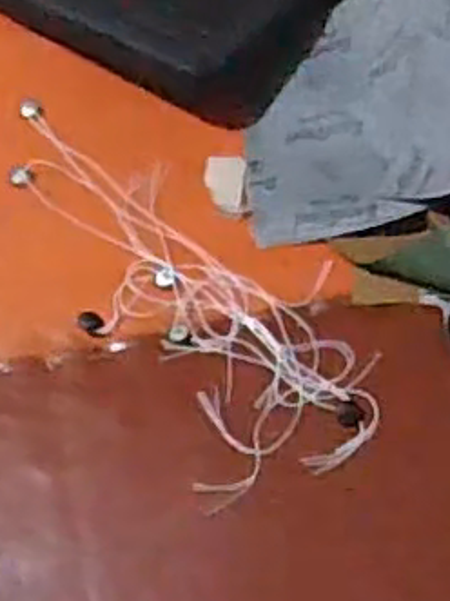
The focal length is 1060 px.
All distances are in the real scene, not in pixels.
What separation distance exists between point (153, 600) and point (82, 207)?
337 mm

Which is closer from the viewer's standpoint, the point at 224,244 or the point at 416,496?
the point at 416,496

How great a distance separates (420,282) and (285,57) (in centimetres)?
25.7

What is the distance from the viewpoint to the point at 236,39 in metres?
0.986

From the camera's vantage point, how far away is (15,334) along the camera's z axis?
87.6 cm

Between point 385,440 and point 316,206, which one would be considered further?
point 316,206

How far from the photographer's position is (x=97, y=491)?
31.92 inches

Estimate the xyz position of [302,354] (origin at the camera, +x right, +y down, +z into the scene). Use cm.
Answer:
(6.1, 4.2, 84.6)

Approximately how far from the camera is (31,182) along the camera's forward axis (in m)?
0.938

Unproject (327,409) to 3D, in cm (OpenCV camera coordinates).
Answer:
(7.9, 8.3, 82.5)

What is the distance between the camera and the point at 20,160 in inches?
37.20

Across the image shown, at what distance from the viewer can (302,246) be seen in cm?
89.6

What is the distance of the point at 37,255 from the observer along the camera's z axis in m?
0.905

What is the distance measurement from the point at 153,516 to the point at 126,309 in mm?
172

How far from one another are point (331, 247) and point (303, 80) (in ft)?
0.573

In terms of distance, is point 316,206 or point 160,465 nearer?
point 160,465

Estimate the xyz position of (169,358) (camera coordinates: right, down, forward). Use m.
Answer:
(-0.043, 0.045, 0.855)

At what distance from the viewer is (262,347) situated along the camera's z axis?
0.852m

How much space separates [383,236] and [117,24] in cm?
35.2

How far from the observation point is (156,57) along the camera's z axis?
3.301ft

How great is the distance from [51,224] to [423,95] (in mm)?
340
